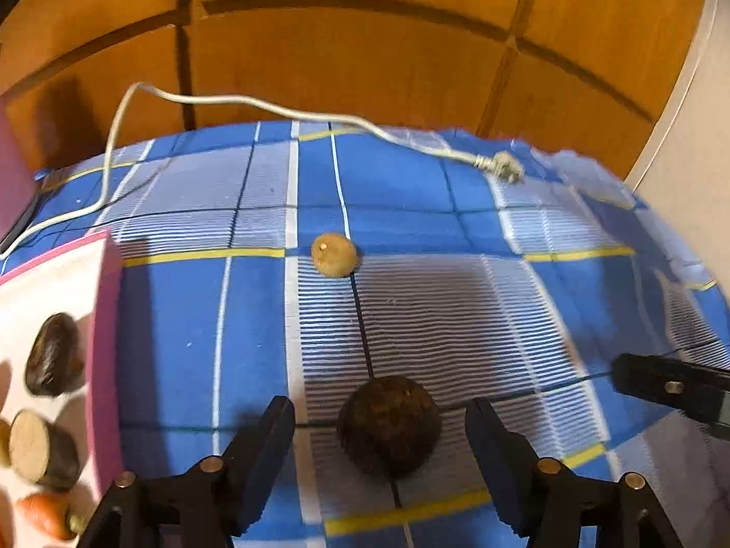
<question>Hey, how wide's the dark brown round fruit at (388,426), in cm?</question>
<answer>Looks like 4.2 centimetres.</answer>
<question>If I'm looking through this camera, how far away is the dark brown round fruit at (388,426), in cm?</question>
<answer>It's 11.8 centimetres away.</answer>
